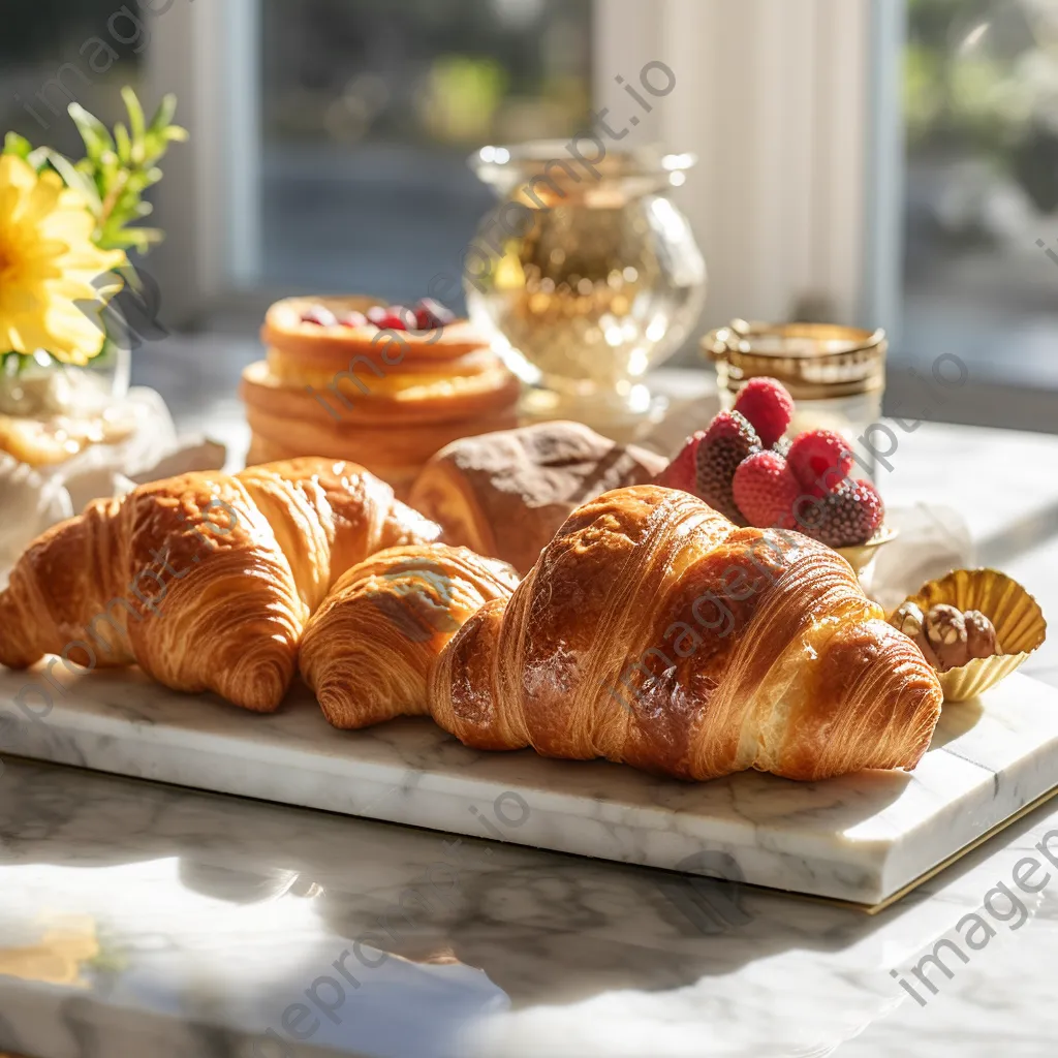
[request] Which is nearer to us in this shot, the spot at x=327, y=898 or the gold foil candy wrapper?
[reply] spot at x=327, y=898
[request] Distance from camera: which is greater, the golden croissant at x=680, y=655 or the clear glass vase at x=584, y=278?
[reply] clear glass vase
[request] Of the two, the spot at x=972, y=329 and the stack of pastry, which is closest to the camera?
[reply] stack of pastry
